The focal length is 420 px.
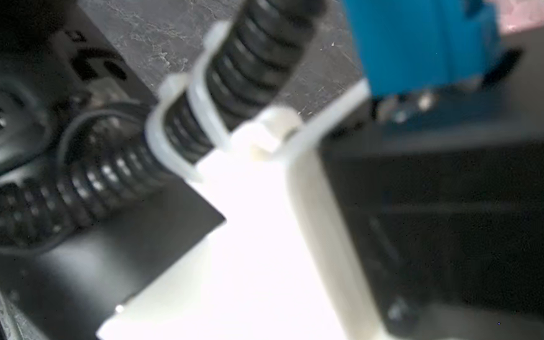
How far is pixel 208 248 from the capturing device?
0.301ft

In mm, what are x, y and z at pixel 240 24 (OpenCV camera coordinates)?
(-3, -18, 60)

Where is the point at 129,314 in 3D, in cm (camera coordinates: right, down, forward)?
(-2.6, 2.6, 8.4)

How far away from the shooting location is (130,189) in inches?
3.33

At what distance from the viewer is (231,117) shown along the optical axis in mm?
67

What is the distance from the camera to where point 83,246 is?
96 millimetres

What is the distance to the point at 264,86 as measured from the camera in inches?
2.51

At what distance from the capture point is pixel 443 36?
0.040 m

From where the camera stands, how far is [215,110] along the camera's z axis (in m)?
0.066

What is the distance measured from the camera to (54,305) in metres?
0.101

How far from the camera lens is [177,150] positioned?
7.6 cm
